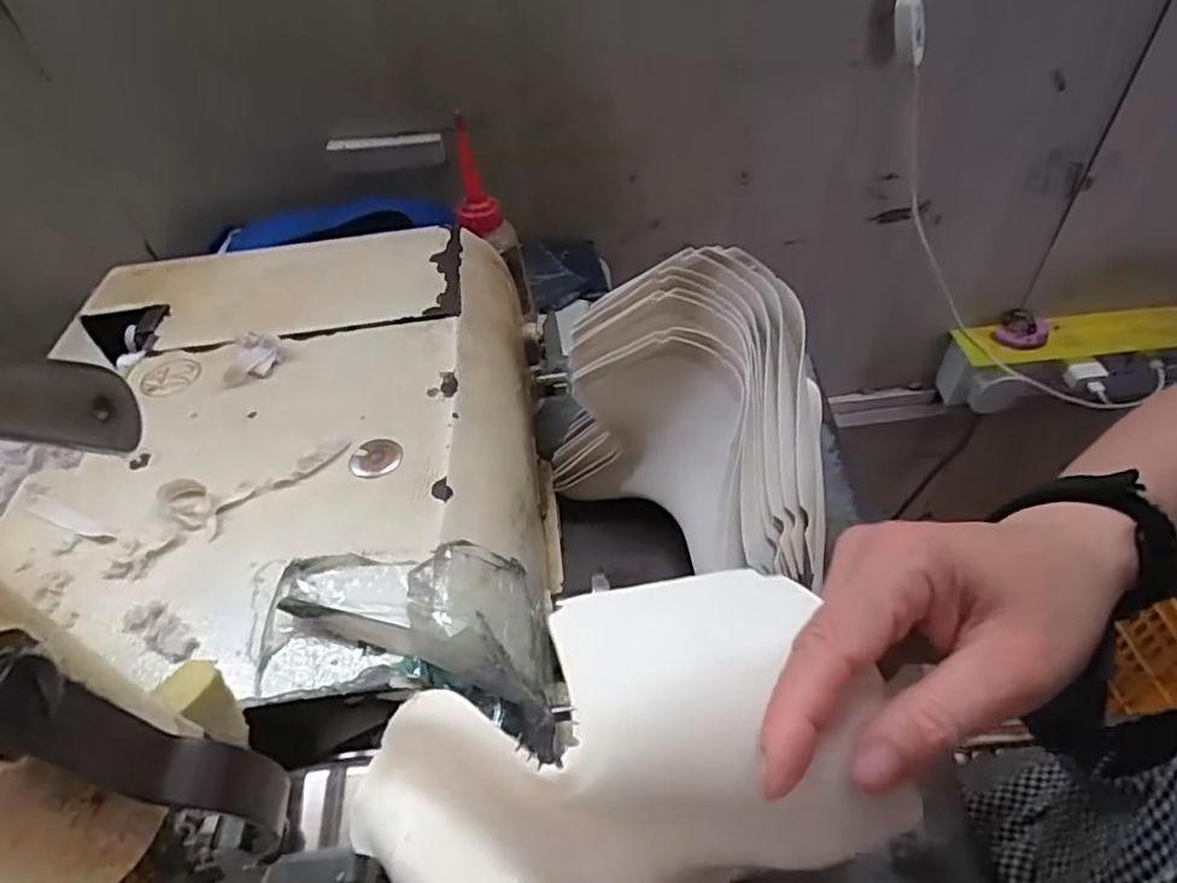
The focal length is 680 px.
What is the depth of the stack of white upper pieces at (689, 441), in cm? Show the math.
Endpoints: (693, 247), (696, 573)
Real size ≈ 18.8 cm
Size in the image = √((696 - 693)² + (573 - 247)²) = 326 px
Depth = focal length × real size / size in the image = 680 × 18.8 / 326 = 39.2 cm
